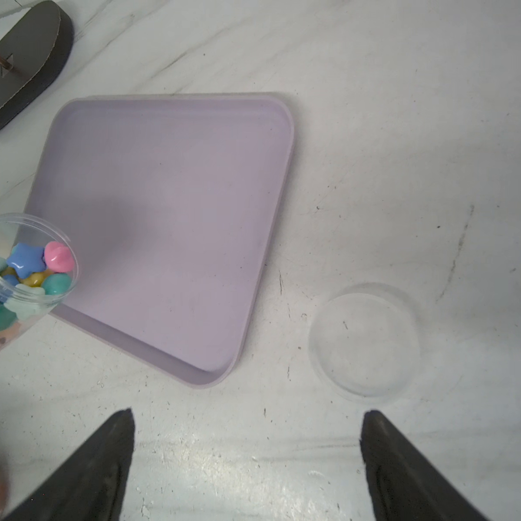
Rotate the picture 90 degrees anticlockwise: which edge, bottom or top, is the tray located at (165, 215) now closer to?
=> bottom
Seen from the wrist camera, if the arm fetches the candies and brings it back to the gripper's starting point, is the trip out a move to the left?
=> yes
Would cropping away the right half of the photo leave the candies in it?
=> yes
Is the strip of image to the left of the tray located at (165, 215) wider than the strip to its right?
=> no
